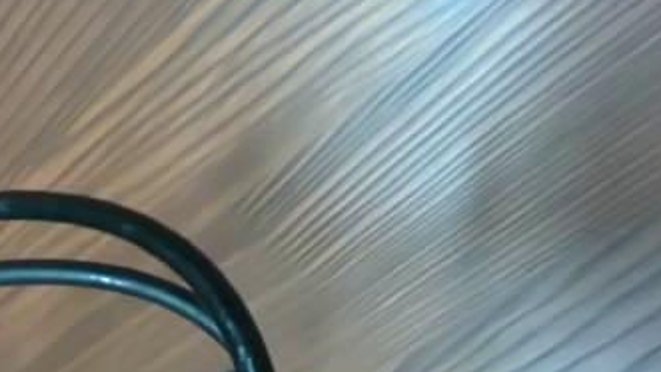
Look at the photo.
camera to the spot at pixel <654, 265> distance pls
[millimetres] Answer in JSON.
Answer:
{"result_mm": 234}
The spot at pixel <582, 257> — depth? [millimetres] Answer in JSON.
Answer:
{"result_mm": 240}
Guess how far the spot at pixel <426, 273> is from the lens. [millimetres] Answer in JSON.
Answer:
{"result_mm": 257}
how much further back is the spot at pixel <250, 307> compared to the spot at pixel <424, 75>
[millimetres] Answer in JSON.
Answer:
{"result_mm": 37}
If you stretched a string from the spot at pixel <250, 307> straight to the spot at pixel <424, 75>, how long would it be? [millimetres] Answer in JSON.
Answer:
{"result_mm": 123}
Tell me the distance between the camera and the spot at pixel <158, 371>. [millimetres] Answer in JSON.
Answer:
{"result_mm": 300}
